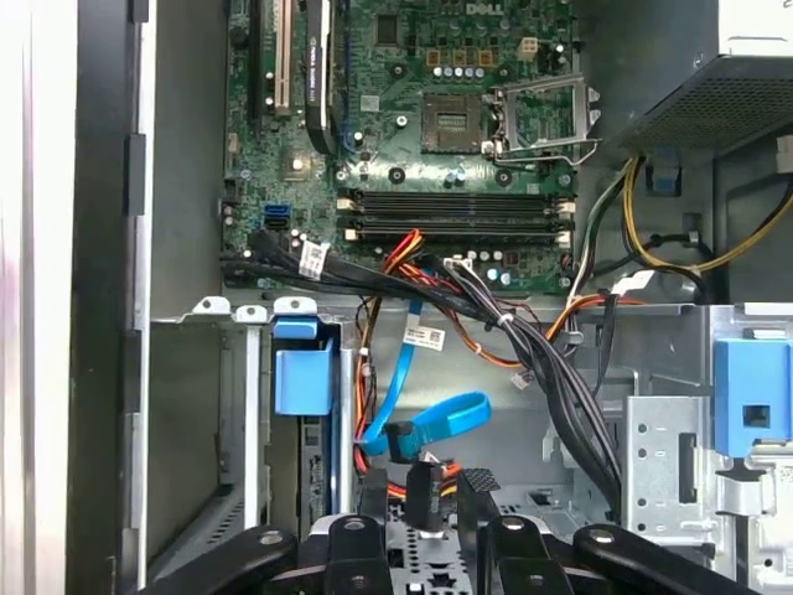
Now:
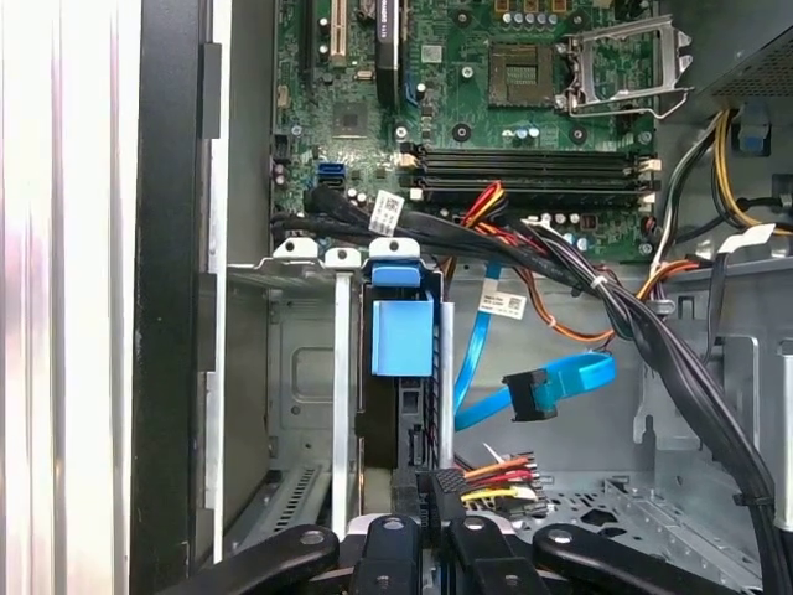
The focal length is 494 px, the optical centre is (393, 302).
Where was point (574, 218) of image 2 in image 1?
[497, 255]
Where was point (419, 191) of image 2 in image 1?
[353, 232]
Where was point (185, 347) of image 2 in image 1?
[112, 393]
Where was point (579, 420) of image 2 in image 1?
[506, 438]
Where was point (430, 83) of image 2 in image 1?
[368, 130]
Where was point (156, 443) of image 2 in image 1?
[88, 474]
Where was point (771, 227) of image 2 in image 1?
[649, 273]
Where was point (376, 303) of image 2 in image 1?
[278, 352]
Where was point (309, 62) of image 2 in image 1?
[256, 112]
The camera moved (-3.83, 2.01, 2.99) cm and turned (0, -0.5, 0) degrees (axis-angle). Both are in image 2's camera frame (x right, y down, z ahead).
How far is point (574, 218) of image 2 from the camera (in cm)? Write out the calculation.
Match in image 1: (497, 255)
Lens distortion: small
Without the rotation = (497, 255) rotated by (0, 0.5, 0) degrees = (502, 255)
Shift in x = 502 - 574 = -72 px
Pixels from centre = 502 - 393 = 109 px
Depth = (focal length * move right - pixels from centre * move ahead) / shift = (494 * (-3.83) - 109 * 2.99) / (-72) = (-1892.02 - 325.91) / (-72) = -2217.93 / (-72) = 30.8 cm
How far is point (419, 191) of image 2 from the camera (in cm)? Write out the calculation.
Match in image 1: (353, 232)
Lens distortion: small
Without the rotation = (353, 232) rotated by (0, 0.5, 0) degrees = (357, 232)
Shift in x = 357 - 419 = -62 px
Pixels from centre = 357 - 393 = -36 px
Depth = (focal length * move right - pixels from centre * move ahead) / shift = (494 * (-3.83) - (-36) * 2.99) / (-62) = (-1892.02 - (-107.64)) / (-62) = -1784.38 / (-62) = 28.8 cm
